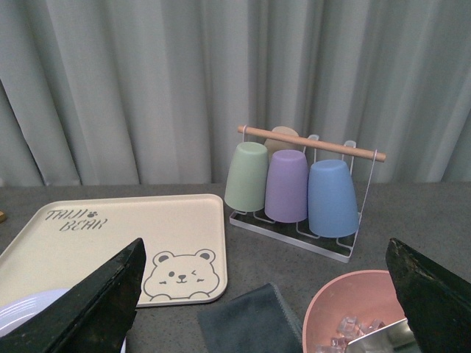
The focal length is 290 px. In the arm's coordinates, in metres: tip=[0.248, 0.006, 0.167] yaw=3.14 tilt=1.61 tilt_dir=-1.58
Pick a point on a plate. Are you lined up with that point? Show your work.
Plate: pixel (18, 312)
Spot straight below the gripper: below the image
Error right in the image ≈ -0.299 m
Error up in the image ≈ 0.176 m
Image right, in the arm's axes = (cos(yaw), sin(yaw)) = (cos(3.14), sin(3.14)) = (-1.000, 0.002)
Image up, in the arm's axes = (-sin(yaw), cos(yaw)) = (-0.002, -1.000)
Move = error right × image right + error up × image up = -0.299 × (-1.000, 0.002) + 0.176 × (-0.002, -1.000) = (0.299, -0.177) m
New position = tip + move = (0.248, 0.006) + (0.299, -0.177) = (0.547, -0.171) m
Distance to move = √(0.299² + (-0.177)²) = 0.347 m
Lined up (within 0.02 m)? 0.347 ≥ 0.02, so no
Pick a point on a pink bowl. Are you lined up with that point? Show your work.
Pink bowl: pixel (363, 294)
Spot straight below the gripper: below the image
Error right in the image ≈ 0.141 m
Error up in the image ≈ 0.169 m
Image right, in the arm's axes = (cos(yaw), sin(yaw)) = (cos(3.14), sin(3.14)) = (-1.000, 0.002)
Image up, in the arm's axes = (-sin(yaw), cos(yaw)) = (-0.002, -1.000)
Move = error right × image right + error up × image up = 0.141 × (-1.000, 0.002) + 0.169 × (-0.002, -1.000) = (-0.141, -0.169) m
New position = tip + move = (0.248, 0.006) + (-0.141, -0.169) = (0.107, -0.163) m
Distance to move = √((-0.141)² + (-0.169)²) = 0.220 m
Lined up (within 0.02 m)? 0.220 ≥ 0.02, so no
